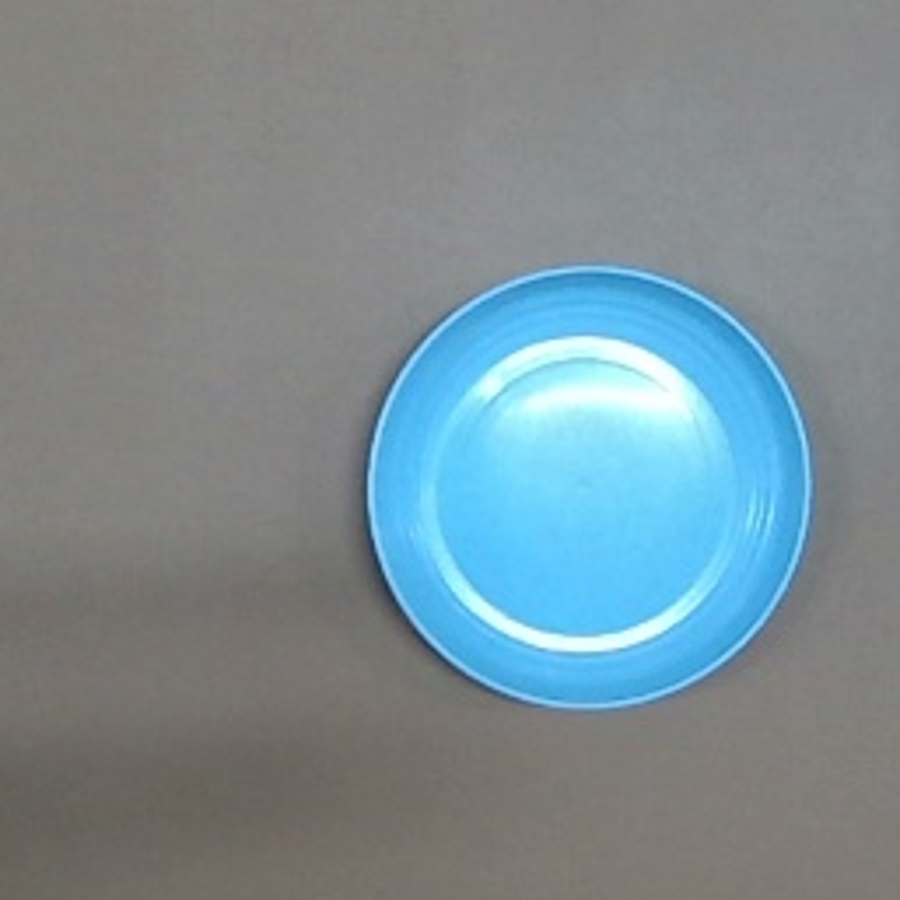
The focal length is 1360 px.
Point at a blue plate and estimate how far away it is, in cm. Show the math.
Location: (586, 474)
Edges: (369, 486), (810, 486)
Apparent span = 810 - 369 = 441 px
Physical span ~ 19.7 cm
Depth = focal length * physical span / apparent span = 1360 * 19.7 / 441 = 60.8 cm
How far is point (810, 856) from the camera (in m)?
0.646
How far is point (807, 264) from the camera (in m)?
0.616
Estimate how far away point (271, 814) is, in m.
0.640
